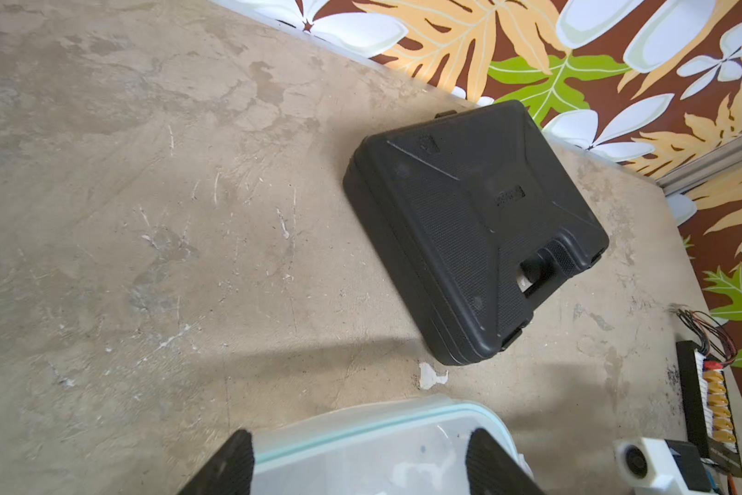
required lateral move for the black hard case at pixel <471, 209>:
Right.
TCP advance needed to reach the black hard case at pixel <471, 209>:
192 mm.
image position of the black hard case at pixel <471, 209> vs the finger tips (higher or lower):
Higher.
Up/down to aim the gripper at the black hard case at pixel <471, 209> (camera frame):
Up.
